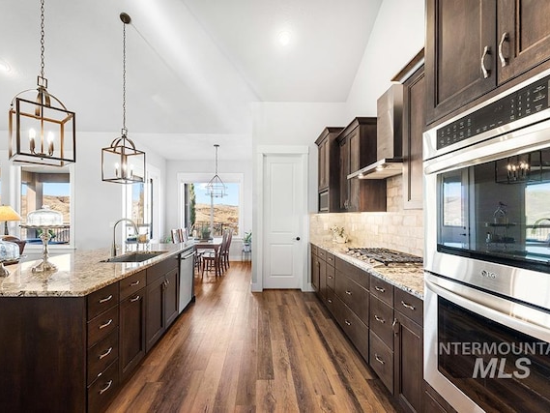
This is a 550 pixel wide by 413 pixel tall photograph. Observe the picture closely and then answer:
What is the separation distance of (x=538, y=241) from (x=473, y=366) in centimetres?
61

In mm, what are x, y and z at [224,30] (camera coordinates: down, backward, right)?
(-2342, -3975, -671)

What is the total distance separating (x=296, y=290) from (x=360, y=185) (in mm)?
2479

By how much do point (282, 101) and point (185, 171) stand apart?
4751mm

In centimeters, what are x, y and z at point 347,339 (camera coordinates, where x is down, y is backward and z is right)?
(142, -323, 78)

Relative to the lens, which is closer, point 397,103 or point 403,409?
point 403,409

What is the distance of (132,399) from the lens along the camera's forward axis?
2.13m

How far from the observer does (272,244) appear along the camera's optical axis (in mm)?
5266

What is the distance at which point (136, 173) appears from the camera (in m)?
6.95

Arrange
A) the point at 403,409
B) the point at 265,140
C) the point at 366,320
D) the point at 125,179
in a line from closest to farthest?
1. the point at 403,409
2. the point at 366,320
3. the point at 125,179
4. the point at 265,140

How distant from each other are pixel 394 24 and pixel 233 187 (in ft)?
21.2

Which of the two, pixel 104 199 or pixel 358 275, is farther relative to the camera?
pixel 104 199

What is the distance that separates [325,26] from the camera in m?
3.92

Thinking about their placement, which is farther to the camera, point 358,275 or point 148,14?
point 148,14

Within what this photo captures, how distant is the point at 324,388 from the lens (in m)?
2.31

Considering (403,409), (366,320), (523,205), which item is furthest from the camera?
(366,320)

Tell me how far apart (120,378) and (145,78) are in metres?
4.37

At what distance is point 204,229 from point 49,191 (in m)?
3.33

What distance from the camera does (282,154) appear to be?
522 cm

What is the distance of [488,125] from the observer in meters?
1.11

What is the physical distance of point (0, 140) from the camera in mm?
5950

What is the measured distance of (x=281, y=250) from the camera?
5.28m

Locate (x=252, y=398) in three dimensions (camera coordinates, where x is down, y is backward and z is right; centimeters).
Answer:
(140, -218, -16)
